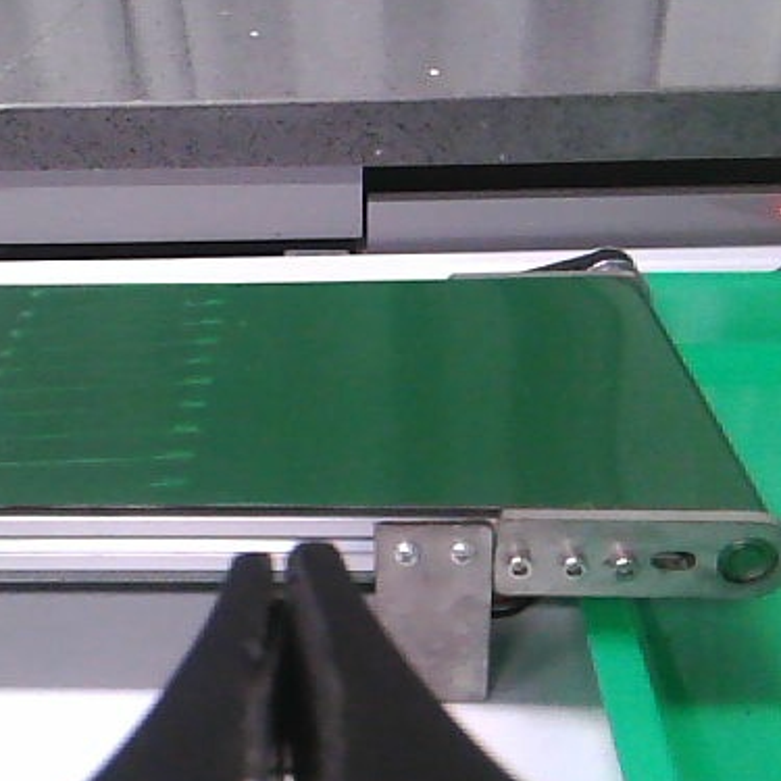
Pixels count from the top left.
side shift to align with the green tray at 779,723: 143 millimetres to the right
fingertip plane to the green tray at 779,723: 147 millimetres
